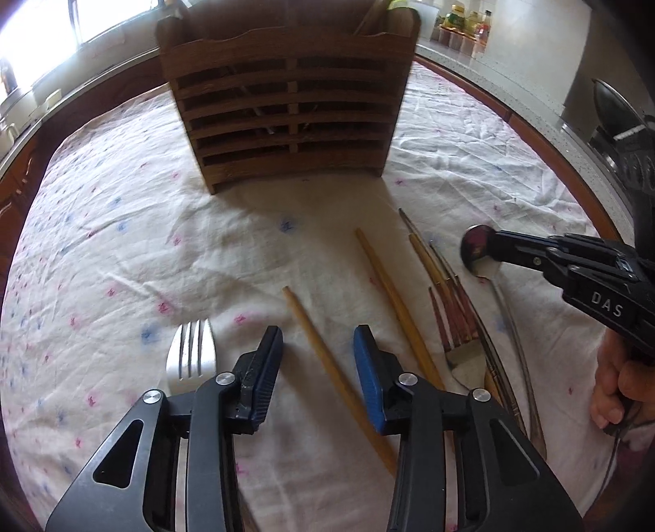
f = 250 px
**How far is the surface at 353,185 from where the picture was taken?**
18.3cm

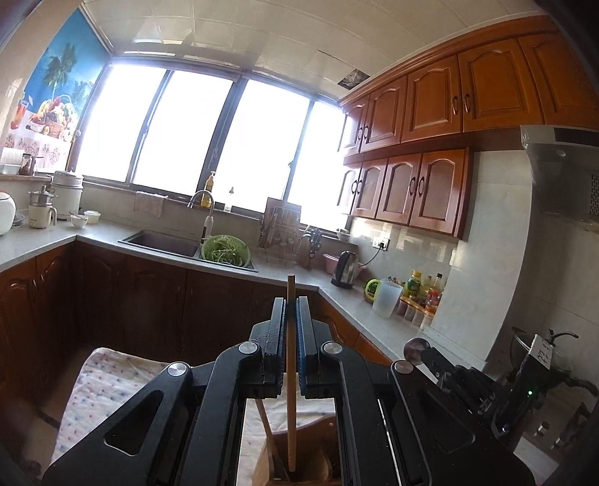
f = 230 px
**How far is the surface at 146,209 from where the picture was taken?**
141.8cm

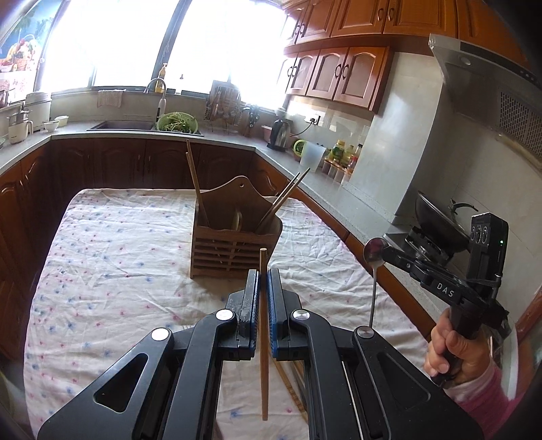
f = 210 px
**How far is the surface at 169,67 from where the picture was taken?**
133.3cm

